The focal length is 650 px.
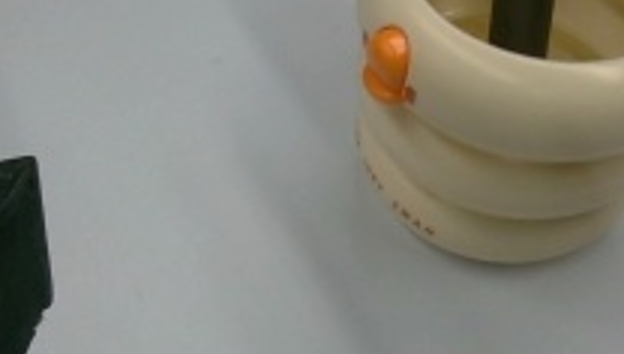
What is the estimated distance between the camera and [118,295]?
236 millimetres

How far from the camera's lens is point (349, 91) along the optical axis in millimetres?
279

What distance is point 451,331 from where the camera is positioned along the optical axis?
0.22 metres

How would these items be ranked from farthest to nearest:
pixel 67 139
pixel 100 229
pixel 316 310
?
pixel 67 139
pixel 100 229
pixel 316 310

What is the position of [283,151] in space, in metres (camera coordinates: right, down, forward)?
(-0.012, -0.011, 0.264)

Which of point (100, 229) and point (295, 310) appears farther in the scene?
point (100, 229)

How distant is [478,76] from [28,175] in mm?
109

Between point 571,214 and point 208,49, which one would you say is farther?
point 208,49

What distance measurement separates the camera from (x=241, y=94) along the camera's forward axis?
28.1 cm

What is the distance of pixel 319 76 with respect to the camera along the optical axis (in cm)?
28.4

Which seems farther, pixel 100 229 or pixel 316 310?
pixel 100 229

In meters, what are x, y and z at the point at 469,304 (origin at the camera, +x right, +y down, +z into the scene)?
(0.054, 0.044, 0.227)

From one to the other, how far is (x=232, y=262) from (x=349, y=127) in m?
0.07

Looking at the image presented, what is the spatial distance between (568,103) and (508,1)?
0.168 feet

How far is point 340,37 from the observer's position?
0.29 m

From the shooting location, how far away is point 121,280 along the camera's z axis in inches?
9.42

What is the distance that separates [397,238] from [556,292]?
0.06 m

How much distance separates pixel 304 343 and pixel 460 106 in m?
0.10

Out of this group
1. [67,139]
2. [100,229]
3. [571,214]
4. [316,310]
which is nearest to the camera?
[571,214]

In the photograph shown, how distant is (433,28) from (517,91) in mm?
26

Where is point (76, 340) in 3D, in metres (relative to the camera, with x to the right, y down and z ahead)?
(-0.082, 0.057, 0.229)

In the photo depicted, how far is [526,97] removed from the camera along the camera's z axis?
0.510 ft

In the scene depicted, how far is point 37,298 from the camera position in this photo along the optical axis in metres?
0.08
